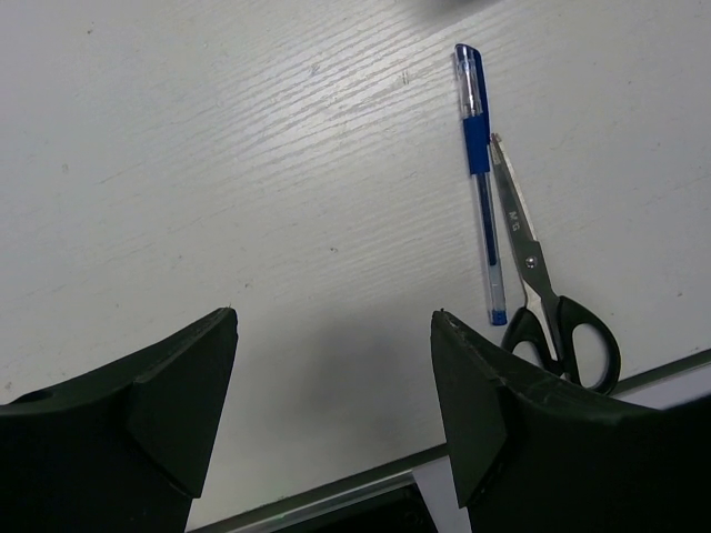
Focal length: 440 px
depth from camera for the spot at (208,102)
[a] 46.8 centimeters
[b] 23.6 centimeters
b
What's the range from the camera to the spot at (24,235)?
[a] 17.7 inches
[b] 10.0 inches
b
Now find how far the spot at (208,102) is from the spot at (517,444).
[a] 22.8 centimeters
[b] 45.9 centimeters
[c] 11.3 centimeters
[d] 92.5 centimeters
a
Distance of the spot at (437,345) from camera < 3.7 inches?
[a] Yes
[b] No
b
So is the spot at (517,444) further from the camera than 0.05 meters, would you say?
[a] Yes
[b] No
a
